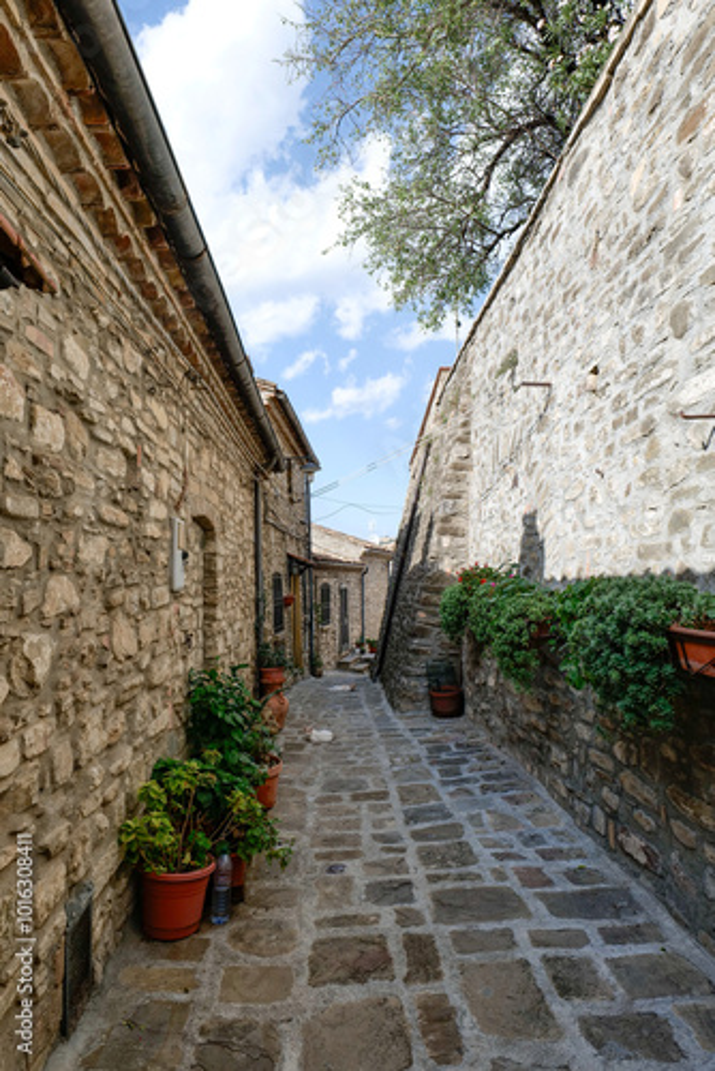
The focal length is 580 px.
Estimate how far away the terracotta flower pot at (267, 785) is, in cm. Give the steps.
Opposite edges: (275, 759), (266, 810)
Actual span ~ 36.1 cm
Span in pixels = sqrt((275 - 266)**2 + (810 - 759)**2) = 52 px
Distance from the camera = focal length * actual span / span in pixels = 580 * 36.1 / 52 = 402.7 cm
